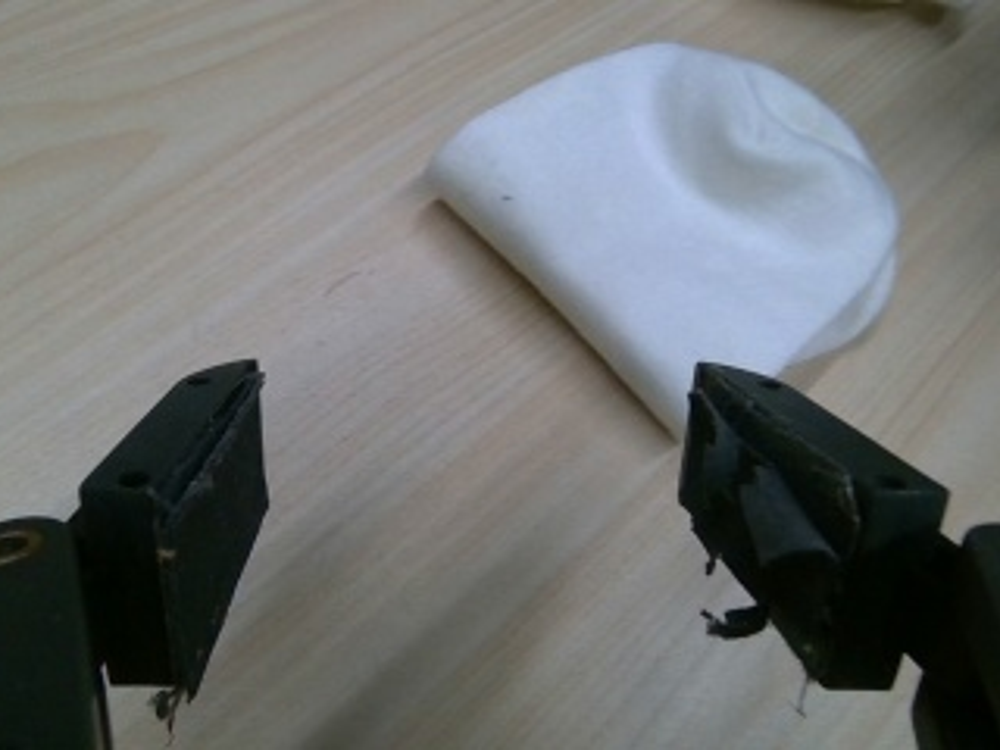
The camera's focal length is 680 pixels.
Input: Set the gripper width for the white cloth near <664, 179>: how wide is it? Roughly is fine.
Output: The span of the white cloth near <664, 179> from edge to edge is 3 inches.
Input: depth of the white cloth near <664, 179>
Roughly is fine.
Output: The white cloth near <664, 179> is at a depth of 6 inches.
